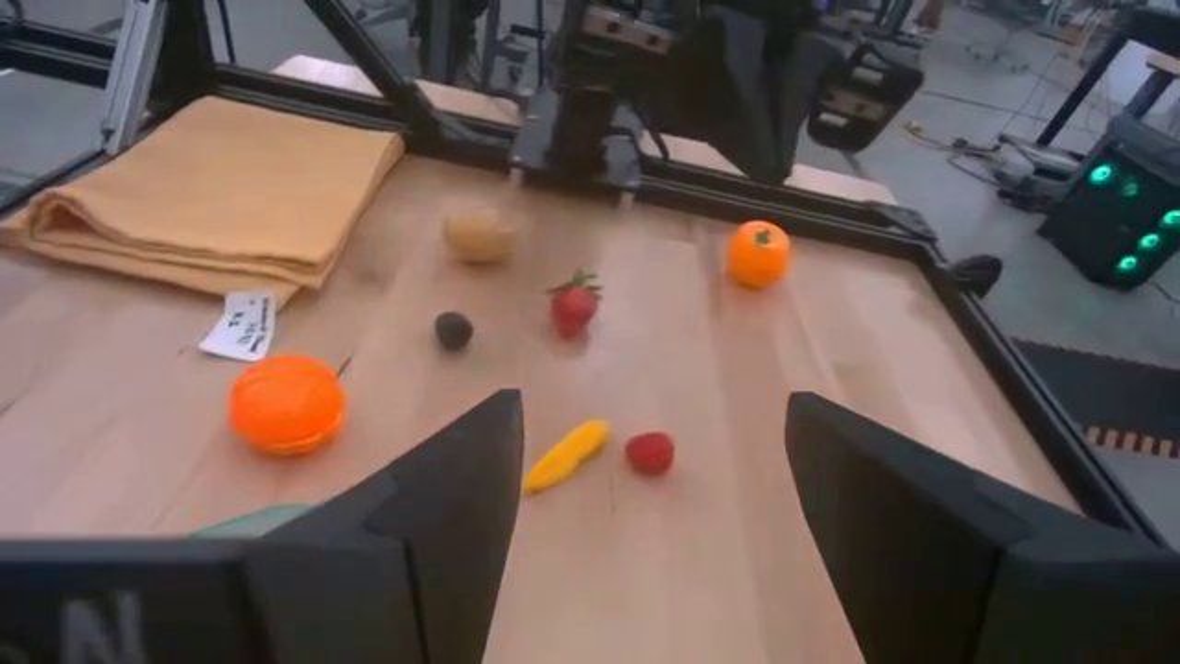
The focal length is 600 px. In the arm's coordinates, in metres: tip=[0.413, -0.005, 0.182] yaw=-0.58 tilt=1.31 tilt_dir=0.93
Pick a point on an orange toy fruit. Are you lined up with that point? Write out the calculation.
Orange toy fruit: at (288, 393)
Spot straight below the gripper: below the picture
Gap right in the picture ≈ -0.129 m
Gap up in the picture ≈ 0.138 m
Picture right, in the arm's axes = (cos(yaw), sin(yaw)) = (cos(-0.58), sin(-0.58)) = (0.836, -0.548)
Picture up, in the arm's axes = (-sin(yaw), cos(yaw)) = (0.548, 0.836)
Move = gap right * picture right + gap up * picture up = -0.129 * (0.836, -0.548) + 0.138 * (0.548, 0.836) = (-0.032, 0.186) m
New position = tip + move = (0.413, -0.005) + (-0.032, 0.186) = (0.381, 0.181) m
Distance to move = sqrt((-0.032)^2 + 0.186^2) = 0.189 m
Lined up (within 0.02 m)? 0.189 >= 0.02, so no
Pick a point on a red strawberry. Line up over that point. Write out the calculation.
Red strawberry: at (576, 296)
Spot straight below the gripper: below the picture
Gap right in the picture ≈ 0.011 m
Gap up in the picture ≈ 0.264 m
Picture right, in the arm's axes = (cos(yaw), sin(yaw)) = (cos(-0.58), sin(-0.58)) = (0.836, -0.548)
Picture up, in the arm's axes = (-sin(yaw), cos(yaw)) = (0.548, 0.836)
Move = gap right * picture right + gap up * picture up = 0.011 * (0.836, -0.548) + 0.264 * (0.548, 0.836) = (0.154, 0.215) m
New position = tip + move = (0.413, -0.005) + (0.154, 0.215) = (0.567, 0.210) m
Distance to move = sqrt(0.154^2 + 0.215^2) = 0.264 m
Lined up before moving (within 0.02 m)? 0.264 >= 0.02, so no
